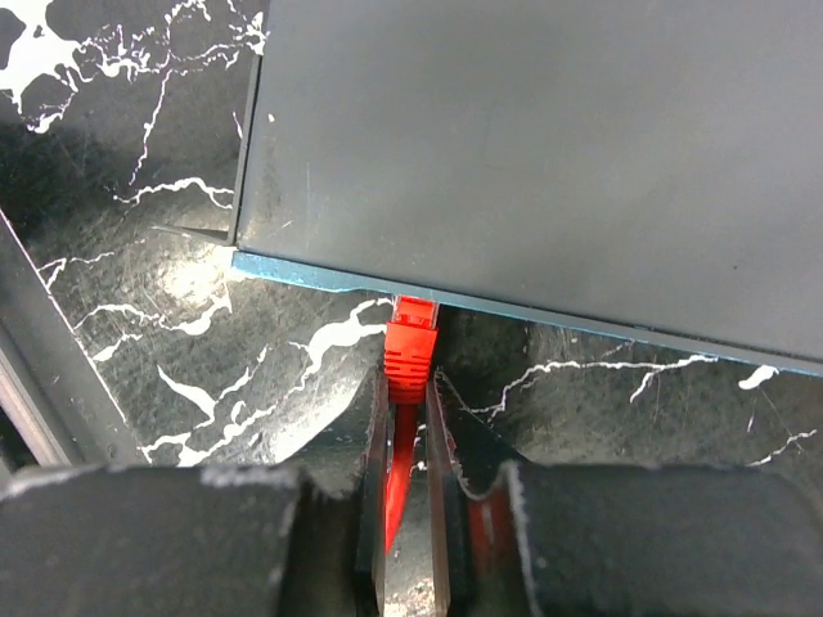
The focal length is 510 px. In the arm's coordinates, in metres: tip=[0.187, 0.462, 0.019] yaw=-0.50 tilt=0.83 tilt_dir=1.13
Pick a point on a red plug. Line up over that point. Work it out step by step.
Red plug: at (413, 337)
Going straight down, the gripper lands at: (410, 379)
Gap right in the picture ≈ 0.004 m
Gap up in the picture ≈ 0.014 m
Picture right, in the arm's axes = (cos(yaw), sin(yaw)) = (cos(-0.50), sin(-0.50)) = (0.878, -0.479)
Picture up, in the arm's axes = (-sin(yaw), cos(yaw)) = (0.479, 0.878)
Move = gap right · picture right + gap up · picture up = 0.004 · (0.878, -0.479) + 0.014 · (0.479, 0.878) = (0.010, 0.010) m
Goal = tip + move = (0.187, 0.462) + (0.010, 0.010) = (0.197, 0.472) m
Length of the move = √(0.010² + 0.010²) = 0.014 m
Lined up already (within 0.02 m)? 0.014 < 0.02, so yes
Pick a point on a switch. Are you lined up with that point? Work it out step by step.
Switch: at (540, 142)
Going straight down, the gripper lands at: (410, 379)
Gap right in the picture ≈ 0.031 m
Gap up in the picture ≈ 0.054 m
Picture right, in the arm's axes = (cos(yaw), sin(yaw)) = (cos(-0.50), sin(-0.50)) = (0.878, -0.479)
Picture up, in the arm's axes = (-sin(yaw), cos(yaw)) = (0.479, 0.878)
Move = gap right · picture right + gap up · picture up = 0.031 · (0.878, -0.479) + 0.054 · (0.479, 0.878) = (0.053, 0.033) m
Goal = tip + move = (0.187, 0.462) + (0.053, 0.033) = (0.240, 0.495) m
Length of the move = √(0.053² + 0.033²) = 0.062 m
Lined up (within 0.02 m)? 0.062 ≥ 0.02, so no
